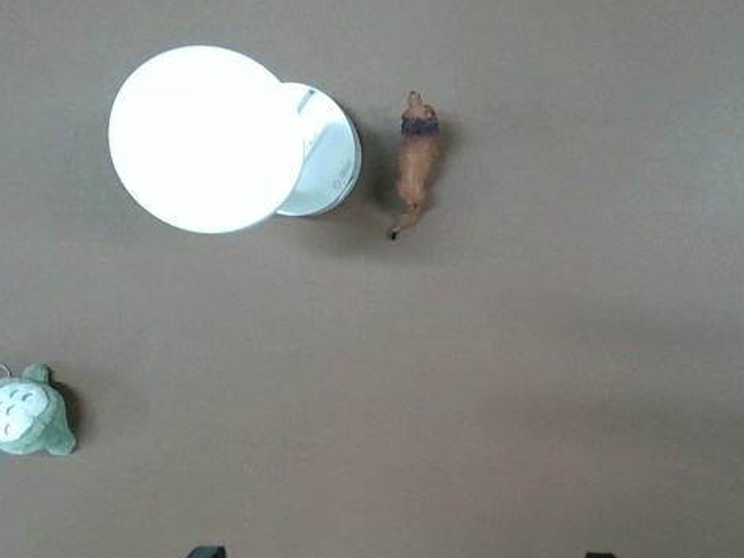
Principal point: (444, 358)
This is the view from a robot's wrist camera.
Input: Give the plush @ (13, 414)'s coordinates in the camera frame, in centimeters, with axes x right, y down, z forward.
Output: (-42.4, 5.6, 59.1)
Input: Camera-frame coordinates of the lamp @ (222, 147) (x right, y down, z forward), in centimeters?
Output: (-13.7, -13.1, 37.3)
